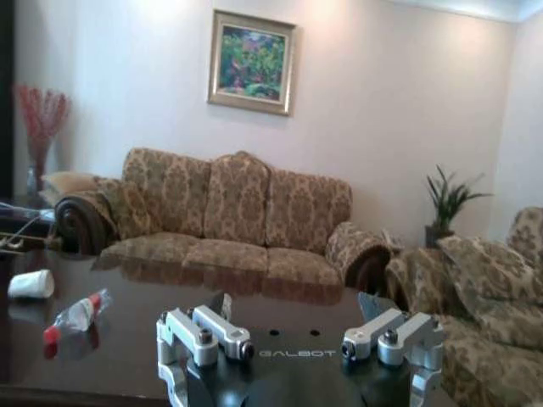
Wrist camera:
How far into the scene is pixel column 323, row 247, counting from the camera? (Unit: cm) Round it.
248 cm

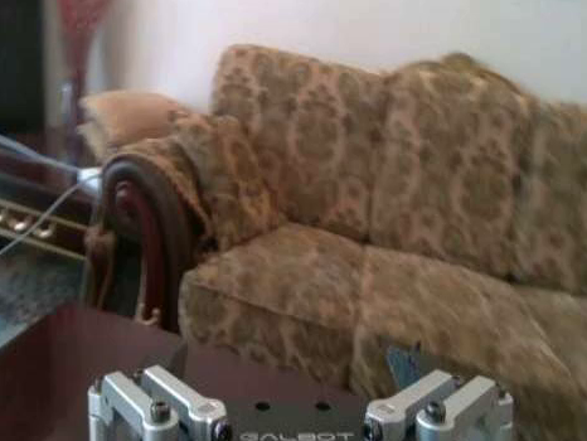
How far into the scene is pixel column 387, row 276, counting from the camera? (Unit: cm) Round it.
145 cm

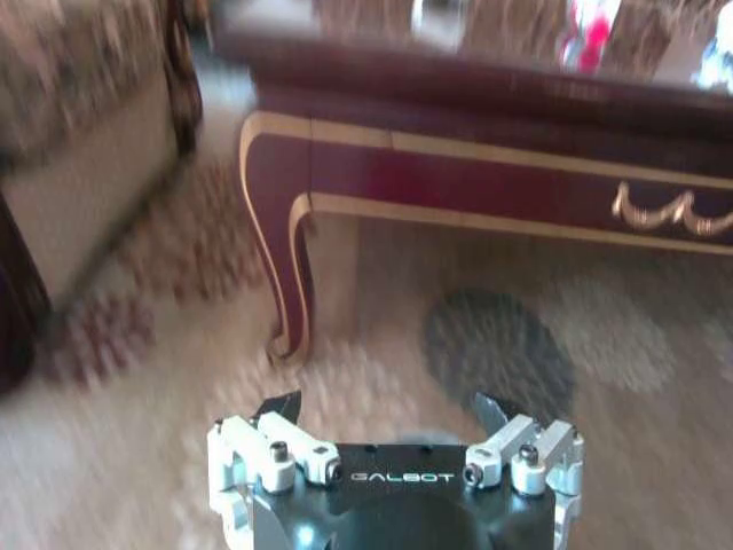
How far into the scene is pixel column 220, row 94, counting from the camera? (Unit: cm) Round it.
167 cm

